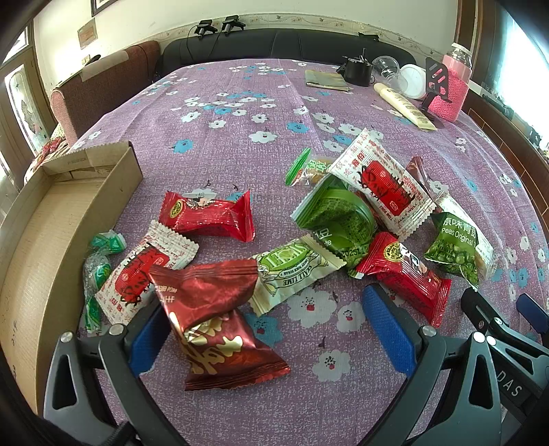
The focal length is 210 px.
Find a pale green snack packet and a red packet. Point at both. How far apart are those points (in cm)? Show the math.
Pale green snack packet: pixel (294, 265), depth ≈ 10.1 cm
Red packet: pixel (187, 215), depth ≈ 12.4 cm
Offset across the image ≈ 6.8 cm
Depth offset = 12.4 - 10.1 = 2.3 cm
Straight-line distance = √(offset across the image² + depth offset²) = √(6.8² + 2.3²) = 7.2 cm
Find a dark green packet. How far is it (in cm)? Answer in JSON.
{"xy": [336, 214], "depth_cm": 11.3}
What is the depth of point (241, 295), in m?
0.083
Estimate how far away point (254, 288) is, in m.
0.087
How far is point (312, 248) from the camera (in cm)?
11.1
